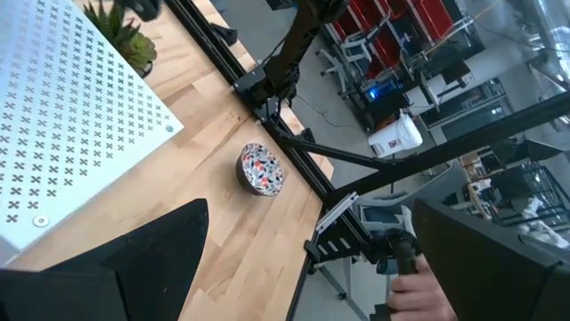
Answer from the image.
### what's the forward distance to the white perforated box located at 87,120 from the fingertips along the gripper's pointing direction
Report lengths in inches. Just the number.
7.8

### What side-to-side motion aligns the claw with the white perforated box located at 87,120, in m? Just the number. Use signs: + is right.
-0.220

